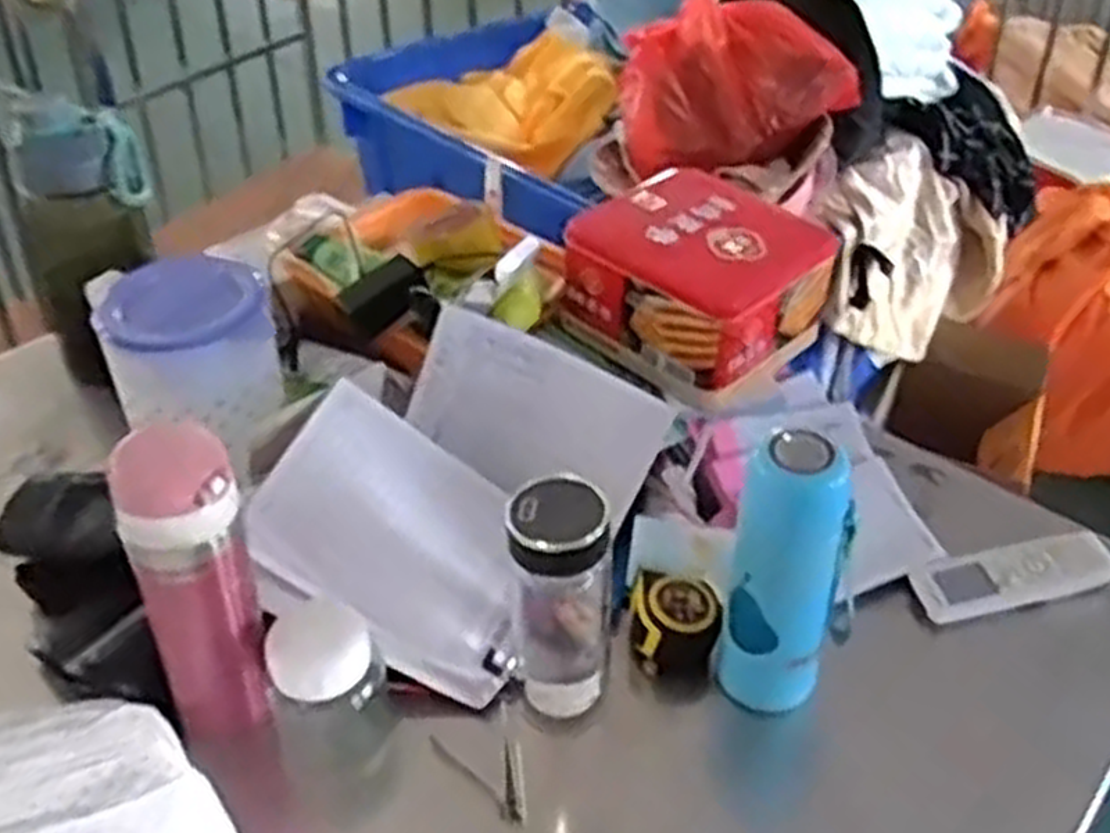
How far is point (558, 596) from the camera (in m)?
0.695
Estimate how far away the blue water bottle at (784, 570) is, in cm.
73.8
